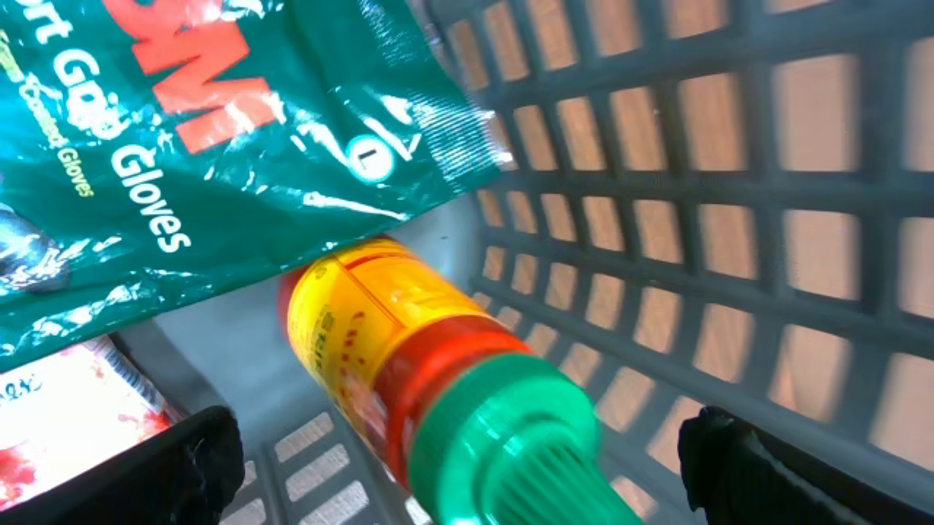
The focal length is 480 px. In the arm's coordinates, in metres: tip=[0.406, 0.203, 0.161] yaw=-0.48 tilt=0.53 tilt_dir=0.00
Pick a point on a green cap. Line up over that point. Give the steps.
Green cap: pixel (504, 452)
Going straight down, the gripper lands at: (463, 430)
Error right in the image: about 0.004 m
Error up in the image: about -0.001 m
Image right, in the arm's axes = (cos(yaw), sin(yaw)) = (cos(-0.48), sin(-0.48)) = (0.887, -0.462)
Image up, in the arm's axes = (-sin(yaw), cos(yaw)) = (0.462, 0.887)
Move = error right * image right + error up * image up = 0.004 * (0.887, -0.462) + (-0.001) * (0.462, 0.887) = (0.003, -0.003) m
Goal = tip + move = (0.406, 0.203) + (0.003, -0.003) = (0.409, 0.200) m
Length of the move = sqrt(0.003^2 + (-0.003)^2) = 0.004 m
Lined up before moving (within 0.02 m)? 0.004 < 0.02, so yes
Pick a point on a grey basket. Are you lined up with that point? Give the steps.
Grey basket: pixel (682, 327)
Going straight down, the gripper lands at: (463, 430)
Error right in the image: about 0.091 m
Error up in the image: about 0.000 m
Image right, in the arm's axes = (cos(yaw), sin(yaw)) = (cos(-0.48), sin(-0.48)) = (0.887, -0.462)
Image up, in the arm's axes = (-sin(yaw), cos(yaw)) = (0.462, 0.887)
Move = error right * image right + error up * image up = 0.091 * (0.887, -0.462) + 0.000 * (0.462, 0.887) = (0.081, -0.042) m
Goal = tip + move = (0.406, 0.203) + (0.081, -0.042) = (0.487, 0.161) m
Length of the move = sqrt(0.081^2 + (-0.042)^2) = 0.091 m
Lined up (within 0.02 m)? 0.091 >= 0.02, so no
